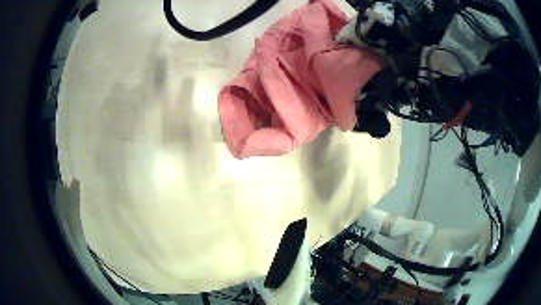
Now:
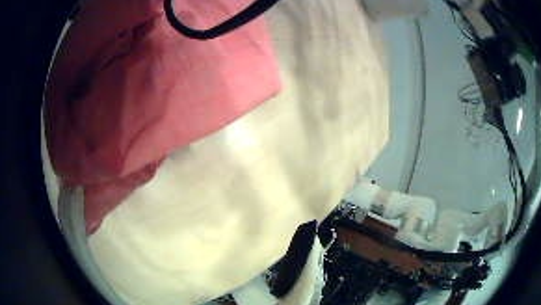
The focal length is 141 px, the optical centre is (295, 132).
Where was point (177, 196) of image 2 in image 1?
[287, 164]
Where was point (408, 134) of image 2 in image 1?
[411, 185]
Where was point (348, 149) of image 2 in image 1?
[369, 176]
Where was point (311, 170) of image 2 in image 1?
[349, 180]
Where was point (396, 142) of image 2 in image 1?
[401, 192]
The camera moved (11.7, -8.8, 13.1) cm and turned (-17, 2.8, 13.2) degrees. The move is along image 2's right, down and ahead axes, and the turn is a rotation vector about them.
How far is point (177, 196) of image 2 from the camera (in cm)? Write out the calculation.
Same point in image 1: (287, 164)
Lens distortion: too large to triangulate
Depth ≈ 12.4 cm
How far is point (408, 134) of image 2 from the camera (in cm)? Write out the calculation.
Same point in image 1: (411, 185)
Lens distortion: too large to triangulate
Depth ≈ 92.2 cm
